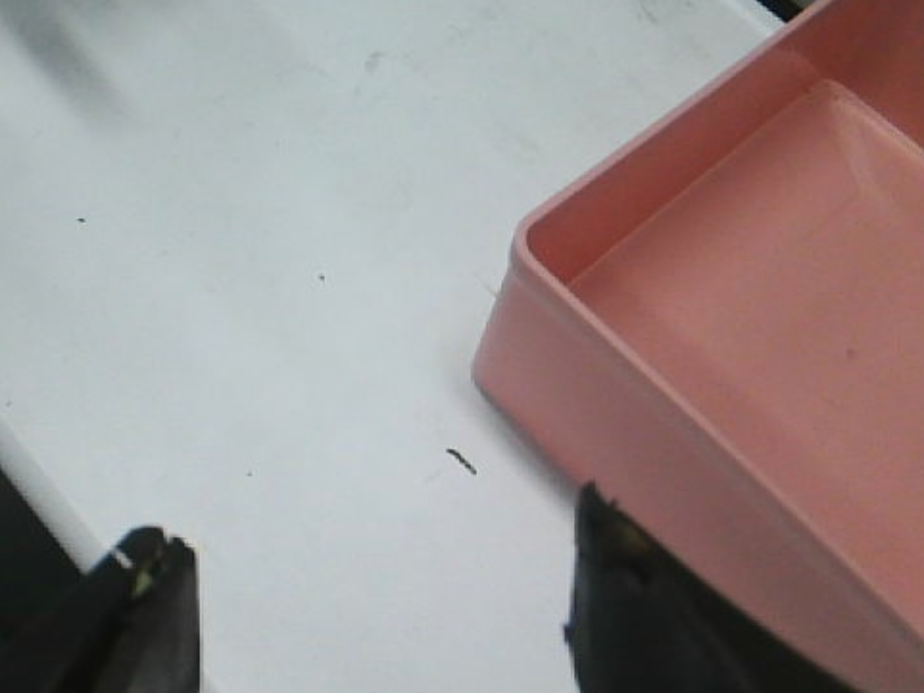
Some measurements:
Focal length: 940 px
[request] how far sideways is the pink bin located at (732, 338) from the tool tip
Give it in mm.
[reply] Best guess: 164 millimetres right.
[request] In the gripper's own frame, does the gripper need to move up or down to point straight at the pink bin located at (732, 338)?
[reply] Move the gripper down.
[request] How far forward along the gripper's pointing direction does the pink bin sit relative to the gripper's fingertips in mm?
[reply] The pink bin: 308 millimetres.
